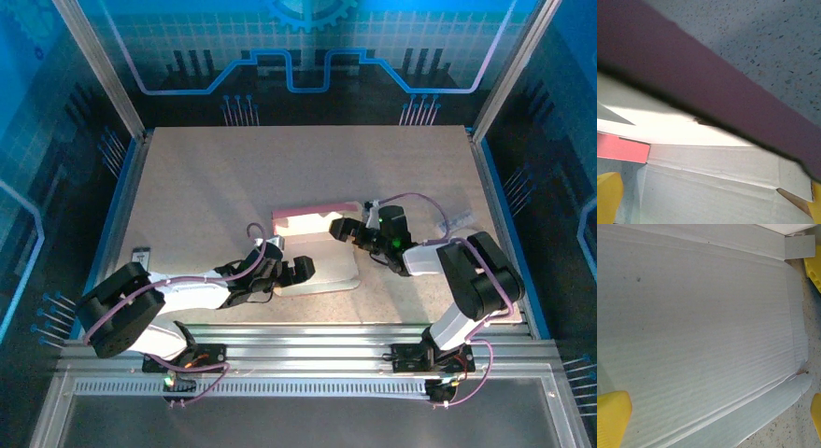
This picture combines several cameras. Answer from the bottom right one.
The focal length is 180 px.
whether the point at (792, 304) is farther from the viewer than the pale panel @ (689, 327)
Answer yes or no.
yes
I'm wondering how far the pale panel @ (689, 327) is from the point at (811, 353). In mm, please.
183 mm
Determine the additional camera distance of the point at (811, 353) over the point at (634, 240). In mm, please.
124 mm
